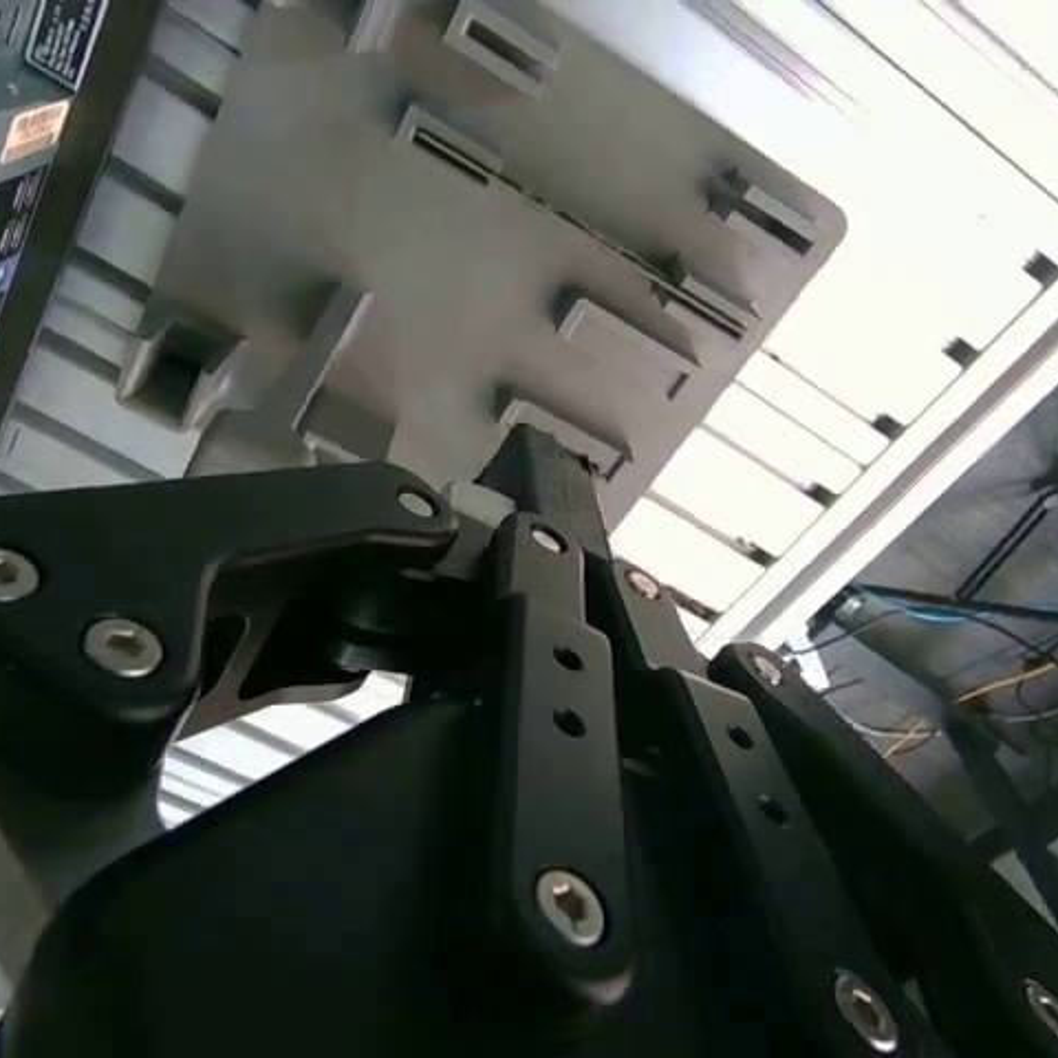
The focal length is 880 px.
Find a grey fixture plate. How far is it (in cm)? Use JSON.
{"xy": [514, 309], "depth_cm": 33.8}
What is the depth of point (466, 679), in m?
0.104
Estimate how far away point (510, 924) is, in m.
0.062
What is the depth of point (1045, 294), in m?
0.334
